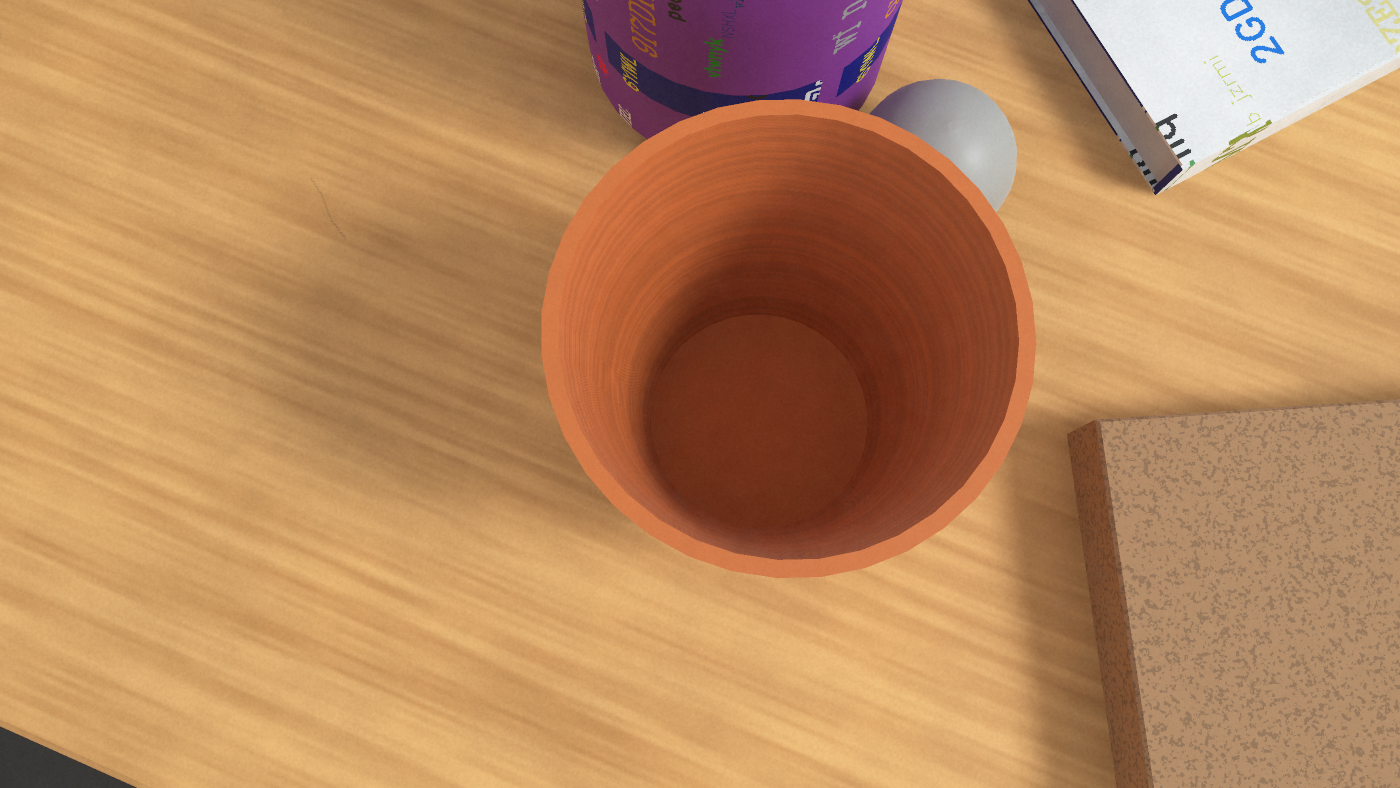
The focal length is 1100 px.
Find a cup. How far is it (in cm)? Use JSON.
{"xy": [788, 338], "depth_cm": 28.0}
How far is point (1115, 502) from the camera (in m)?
0.254
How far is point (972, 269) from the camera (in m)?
0.205
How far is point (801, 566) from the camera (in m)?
0.183
